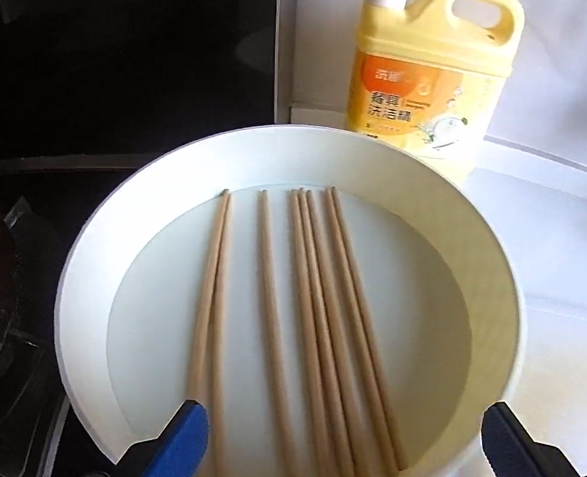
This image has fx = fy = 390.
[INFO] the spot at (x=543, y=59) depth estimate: 32.1 cm.
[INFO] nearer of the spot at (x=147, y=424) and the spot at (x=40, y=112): The spot at (x=147, y=424).
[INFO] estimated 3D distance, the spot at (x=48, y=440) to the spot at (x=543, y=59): 56.7 cm.
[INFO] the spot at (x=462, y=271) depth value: 27.0 cm.
